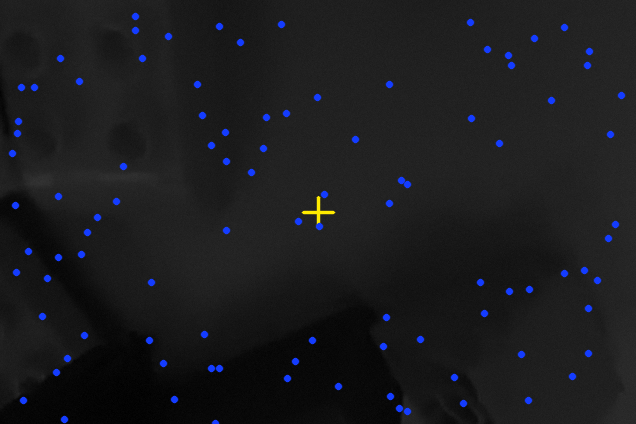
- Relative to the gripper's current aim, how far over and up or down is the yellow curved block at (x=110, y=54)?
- 5.1 centimeters to the left and 2.7 centimeters up, then it's aligned.
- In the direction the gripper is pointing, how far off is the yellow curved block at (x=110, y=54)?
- It's 4.3 centimeters.
